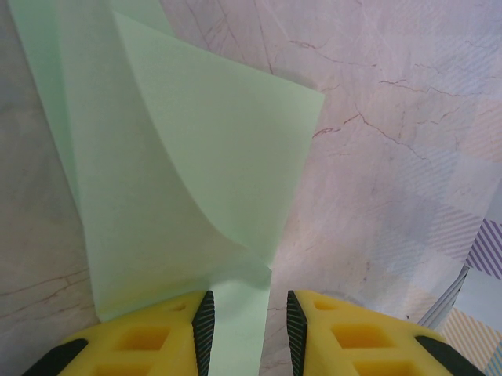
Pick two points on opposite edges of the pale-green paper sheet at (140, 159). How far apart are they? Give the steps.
True size ≈ 6.5 cm
Edge pixels: (102, 319), (171, 30)
Size in the image = sqrt((171 - 102)^2 + (319 - 30)^2) = 297 px
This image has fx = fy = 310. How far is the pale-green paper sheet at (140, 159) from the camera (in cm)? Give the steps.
Distance from the camera = focal length * true size / size in the image = 310 * 6.5 / 297 = 6.8 cm
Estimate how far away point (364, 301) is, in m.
0.198
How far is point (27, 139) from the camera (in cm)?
5.0
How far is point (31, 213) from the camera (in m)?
0.054
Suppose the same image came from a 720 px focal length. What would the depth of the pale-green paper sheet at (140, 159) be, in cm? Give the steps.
Distance from the camera = focal length * true size / size in the image = 720 * 6.5 / 297 = 15.8 cm
